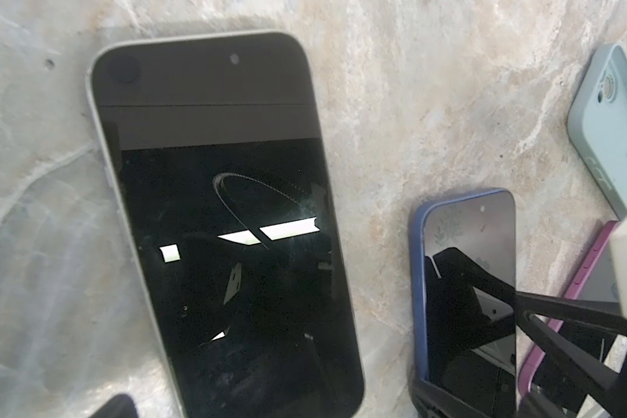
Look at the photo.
If the camera pans right, will the mint-green phone case at (612, 134) drift toward the middle of the frame?

yes

Because of the mint-green phone case at (612, 134), which side of the frame is the risky lane, left or right?

right

